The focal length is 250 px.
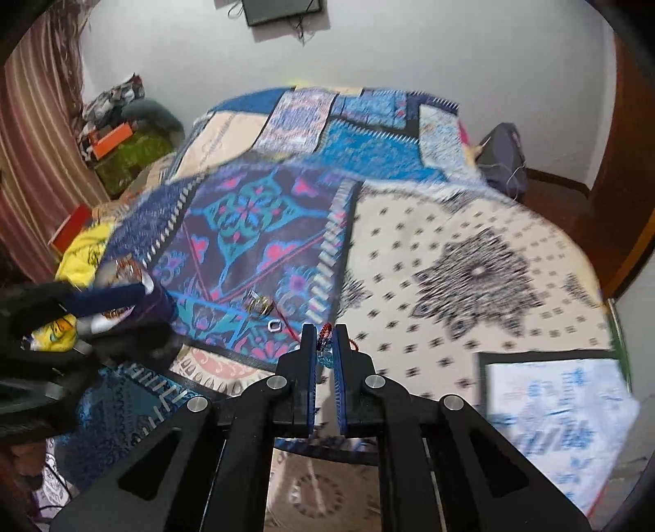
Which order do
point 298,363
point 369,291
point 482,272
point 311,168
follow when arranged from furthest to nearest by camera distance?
point 311,168, point 369,291, point 482,272, point 298,363

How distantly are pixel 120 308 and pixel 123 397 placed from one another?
0.08m

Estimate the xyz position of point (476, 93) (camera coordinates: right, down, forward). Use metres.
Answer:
(0.851, -0.964, 0.914)

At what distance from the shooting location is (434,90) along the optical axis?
0.99m

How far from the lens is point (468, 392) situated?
94 millimetres

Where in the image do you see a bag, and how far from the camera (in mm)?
(504, 152), 934 mm

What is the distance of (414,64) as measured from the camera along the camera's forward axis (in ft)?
2.96

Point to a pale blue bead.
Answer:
[326,352]

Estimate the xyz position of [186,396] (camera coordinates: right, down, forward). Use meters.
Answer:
(-0.094, 0.089, 0.146)

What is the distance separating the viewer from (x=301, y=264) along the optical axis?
0.21m

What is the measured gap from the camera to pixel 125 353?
0.09 m

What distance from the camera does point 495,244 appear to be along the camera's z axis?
6.24 inches

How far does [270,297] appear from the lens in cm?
20.2

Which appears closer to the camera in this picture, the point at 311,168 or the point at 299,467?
the point at 299,467

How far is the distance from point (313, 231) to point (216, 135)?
527 millimetres

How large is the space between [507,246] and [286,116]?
2.010 feet

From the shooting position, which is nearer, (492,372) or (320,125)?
(492,372)

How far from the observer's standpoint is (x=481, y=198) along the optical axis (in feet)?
0.70

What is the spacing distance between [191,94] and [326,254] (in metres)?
1.69
